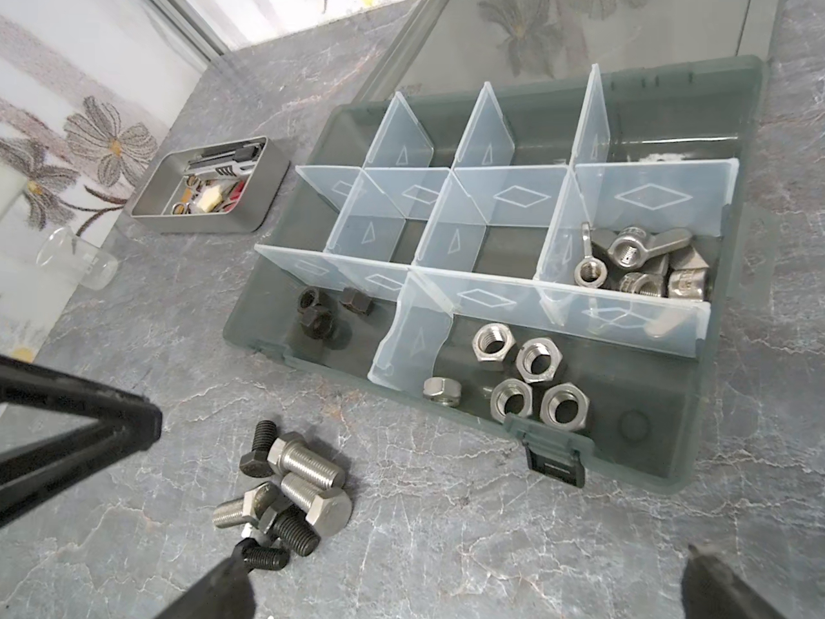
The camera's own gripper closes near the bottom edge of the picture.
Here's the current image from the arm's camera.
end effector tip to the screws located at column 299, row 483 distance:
21.0 cm.
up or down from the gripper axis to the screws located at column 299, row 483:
Down.
